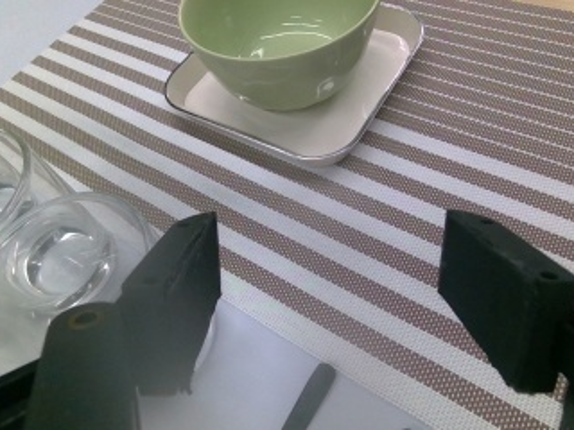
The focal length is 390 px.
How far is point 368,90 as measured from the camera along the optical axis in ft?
0.876

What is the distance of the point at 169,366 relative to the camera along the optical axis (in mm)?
70

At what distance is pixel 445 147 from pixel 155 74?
0.231 meters

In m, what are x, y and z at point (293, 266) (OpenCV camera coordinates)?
(0.004, 0.028, 0.216)

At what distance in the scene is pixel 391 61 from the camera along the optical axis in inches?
10.89

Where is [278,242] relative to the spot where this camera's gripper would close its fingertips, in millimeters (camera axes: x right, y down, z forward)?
(-16, 10, 112)

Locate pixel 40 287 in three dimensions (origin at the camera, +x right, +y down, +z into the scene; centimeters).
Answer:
(-14.6, 4.3, 23.3)

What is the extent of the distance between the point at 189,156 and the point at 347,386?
17.5cm

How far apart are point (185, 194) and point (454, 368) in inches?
7.12

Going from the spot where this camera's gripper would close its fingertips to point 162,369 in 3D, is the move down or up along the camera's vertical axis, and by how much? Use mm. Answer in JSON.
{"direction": "down", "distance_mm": 21}

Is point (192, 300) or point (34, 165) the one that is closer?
point (192, 300)

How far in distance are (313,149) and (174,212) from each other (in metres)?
0.096

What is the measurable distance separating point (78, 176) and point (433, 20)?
0.944ft

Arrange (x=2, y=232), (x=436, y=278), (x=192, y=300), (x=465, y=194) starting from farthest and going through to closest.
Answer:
(x=465, y=194), (x=436, y=278), (x=2, y=232), (x=192, y=300)

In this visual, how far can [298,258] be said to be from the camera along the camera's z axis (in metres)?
0.217

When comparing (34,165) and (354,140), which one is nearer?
(34,165)

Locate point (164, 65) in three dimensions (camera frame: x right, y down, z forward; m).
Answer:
(-0.100, -0.122, 0.319)

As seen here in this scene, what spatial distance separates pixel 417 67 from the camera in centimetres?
27.4

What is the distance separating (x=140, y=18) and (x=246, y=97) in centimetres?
19.3

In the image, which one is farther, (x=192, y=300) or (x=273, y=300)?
(x=273, y=300)

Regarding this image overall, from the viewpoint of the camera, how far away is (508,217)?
20.8 cm

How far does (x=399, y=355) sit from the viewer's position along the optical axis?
184mm

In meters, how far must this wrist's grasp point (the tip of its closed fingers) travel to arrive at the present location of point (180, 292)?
0.051

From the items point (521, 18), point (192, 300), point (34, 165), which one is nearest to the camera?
point (192, 300)

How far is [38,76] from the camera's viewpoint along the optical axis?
1.117ft

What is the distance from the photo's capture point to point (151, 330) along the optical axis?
0.067 meters

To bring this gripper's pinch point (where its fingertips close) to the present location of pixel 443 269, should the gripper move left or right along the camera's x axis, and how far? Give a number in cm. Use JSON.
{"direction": "right", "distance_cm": 3.1}
